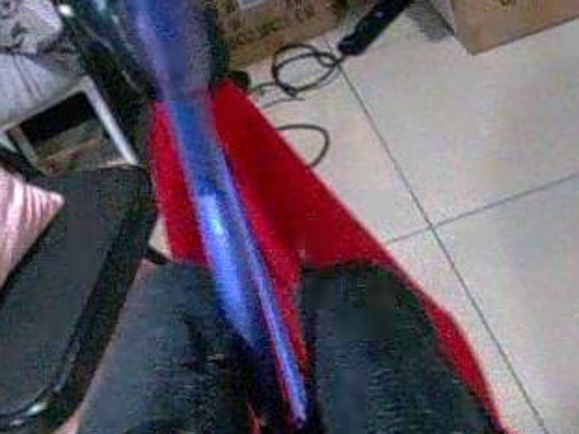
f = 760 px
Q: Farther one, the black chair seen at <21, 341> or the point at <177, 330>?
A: The farther one is the black chair seen at <21, 341>.
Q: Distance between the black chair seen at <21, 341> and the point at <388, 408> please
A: Approximately 84.0 centimeters.
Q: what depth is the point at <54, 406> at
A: Looks like 77.2 centimeters.
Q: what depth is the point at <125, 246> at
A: Its depth is about 88.9 centimeters.
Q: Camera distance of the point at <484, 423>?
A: It's 6.4 centimeters away.
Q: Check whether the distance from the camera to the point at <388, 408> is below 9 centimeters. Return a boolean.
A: True
